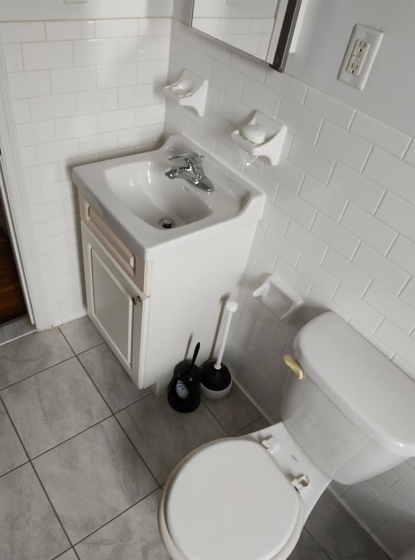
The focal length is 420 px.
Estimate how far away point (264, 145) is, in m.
1.249
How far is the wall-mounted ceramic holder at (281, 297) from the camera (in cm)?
145.7
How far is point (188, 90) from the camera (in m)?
1.464
